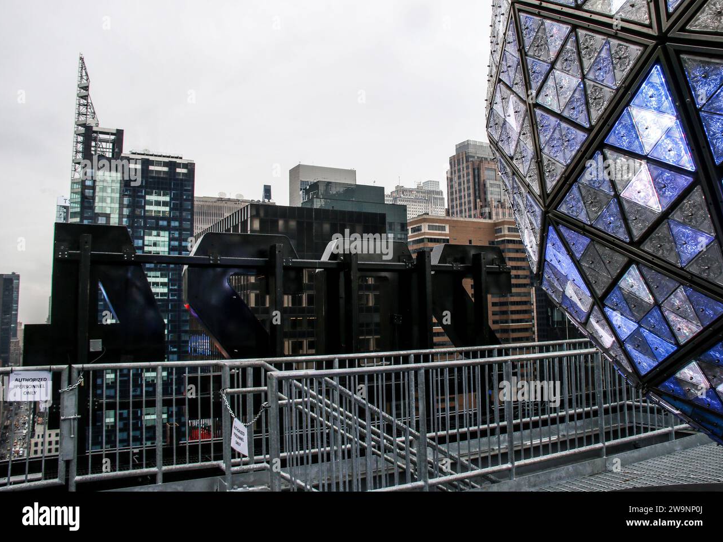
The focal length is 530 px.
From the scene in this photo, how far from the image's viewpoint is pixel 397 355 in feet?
23.9

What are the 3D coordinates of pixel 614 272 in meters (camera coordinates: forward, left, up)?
(3.74, -1.77, -0.01)

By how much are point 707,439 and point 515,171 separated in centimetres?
416

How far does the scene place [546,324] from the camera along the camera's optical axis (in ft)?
73.4

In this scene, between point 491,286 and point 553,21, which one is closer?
point 553,21

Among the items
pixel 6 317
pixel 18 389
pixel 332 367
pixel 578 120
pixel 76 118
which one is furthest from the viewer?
pixel 76 118

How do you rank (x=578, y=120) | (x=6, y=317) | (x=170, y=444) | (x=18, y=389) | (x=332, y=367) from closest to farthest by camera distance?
(x=578, y=120)
(x=18, y=389)
(x=170, y=444)
(x=332, y=367)
(x=6, y=317)

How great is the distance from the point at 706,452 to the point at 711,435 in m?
2.12

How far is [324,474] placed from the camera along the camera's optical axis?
432 cm

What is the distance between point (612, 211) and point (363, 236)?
8.05 metres

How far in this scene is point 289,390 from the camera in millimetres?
4223

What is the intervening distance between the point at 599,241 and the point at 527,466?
3025mm

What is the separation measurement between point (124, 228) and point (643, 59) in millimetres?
6666

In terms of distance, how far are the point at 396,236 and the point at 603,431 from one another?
71.1 metres

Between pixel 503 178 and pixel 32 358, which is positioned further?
pixel 32 358

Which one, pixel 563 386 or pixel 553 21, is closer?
pixel 553 21

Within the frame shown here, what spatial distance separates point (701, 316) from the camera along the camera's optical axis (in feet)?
10.7

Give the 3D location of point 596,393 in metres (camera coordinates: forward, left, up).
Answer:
(5.51, -2.43, -1.26)

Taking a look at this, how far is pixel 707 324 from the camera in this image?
325 cm

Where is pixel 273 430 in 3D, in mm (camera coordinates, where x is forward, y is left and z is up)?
(3825, 630, -1139)

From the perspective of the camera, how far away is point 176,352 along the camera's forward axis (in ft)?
255

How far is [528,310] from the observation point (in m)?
42.0

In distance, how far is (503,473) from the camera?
5619 millimetres
